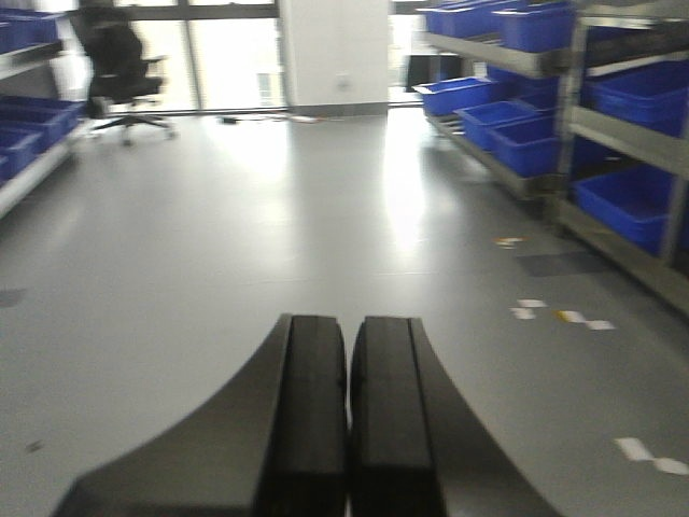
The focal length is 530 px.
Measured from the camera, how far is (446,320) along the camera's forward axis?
1.749m

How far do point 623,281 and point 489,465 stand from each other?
215.7cm

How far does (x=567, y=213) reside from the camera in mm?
2188

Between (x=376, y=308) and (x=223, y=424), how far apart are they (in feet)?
5.742

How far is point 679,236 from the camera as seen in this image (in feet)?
5.508

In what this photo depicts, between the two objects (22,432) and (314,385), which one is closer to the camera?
(314,385)

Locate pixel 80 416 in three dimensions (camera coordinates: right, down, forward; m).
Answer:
(-0.639, 0.463, 1.370)

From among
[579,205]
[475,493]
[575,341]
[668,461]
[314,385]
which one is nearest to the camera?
[475,493]

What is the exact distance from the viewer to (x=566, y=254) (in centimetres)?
214.3

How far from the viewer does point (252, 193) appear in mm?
2771

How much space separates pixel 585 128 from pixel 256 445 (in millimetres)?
2216

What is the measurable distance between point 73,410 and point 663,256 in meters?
1.810

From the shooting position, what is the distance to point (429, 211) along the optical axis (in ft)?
8.309

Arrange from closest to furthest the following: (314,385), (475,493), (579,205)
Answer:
1. (475,493)
2. (314,385)
3. (579,205)

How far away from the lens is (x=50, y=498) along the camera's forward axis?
1.157 metres

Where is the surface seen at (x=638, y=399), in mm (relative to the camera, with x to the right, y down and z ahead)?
(825, 440, 1436)

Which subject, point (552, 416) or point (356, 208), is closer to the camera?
point (552, 416)

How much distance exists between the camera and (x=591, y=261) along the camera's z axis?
209.4cm

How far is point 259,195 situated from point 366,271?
37.37 inches

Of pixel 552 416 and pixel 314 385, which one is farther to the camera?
pixel 552 416

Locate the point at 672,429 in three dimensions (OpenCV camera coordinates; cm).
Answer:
(85.4, 48.6, 133.7)

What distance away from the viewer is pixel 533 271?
2.023 metres

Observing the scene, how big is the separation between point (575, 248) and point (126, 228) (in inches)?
75.89
